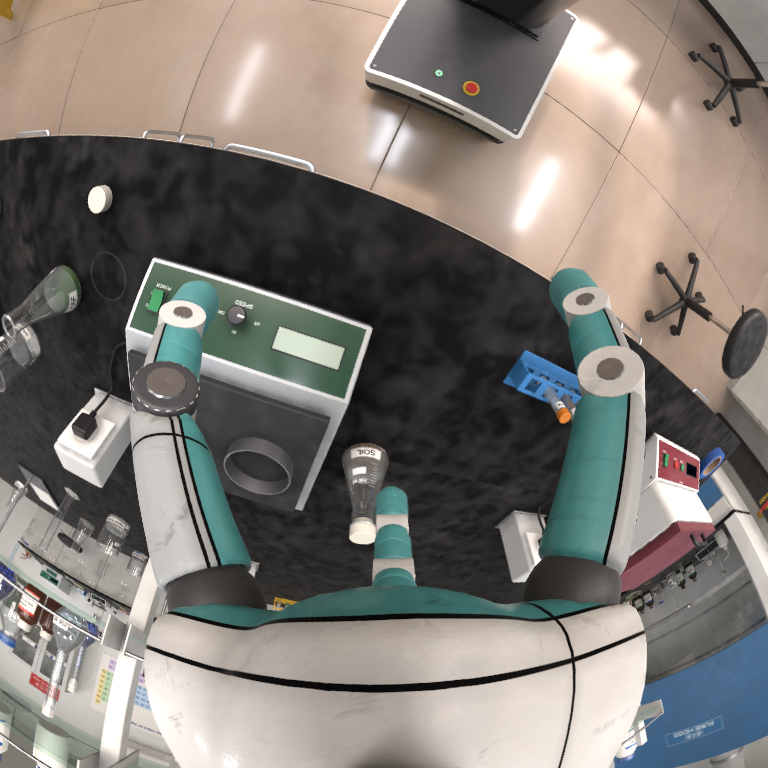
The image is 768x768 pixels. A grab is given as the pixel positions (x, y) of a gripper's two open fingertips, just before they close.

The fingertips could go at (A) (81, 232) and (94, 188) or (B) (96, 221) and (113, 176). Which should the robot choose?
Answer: B

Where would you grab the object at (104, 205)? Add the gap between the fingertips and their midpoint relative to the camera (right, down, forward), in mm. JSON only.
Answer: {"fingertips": [[101, 178], [104, 219]], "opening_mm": 58, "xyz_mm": [-377, -248, 275]}

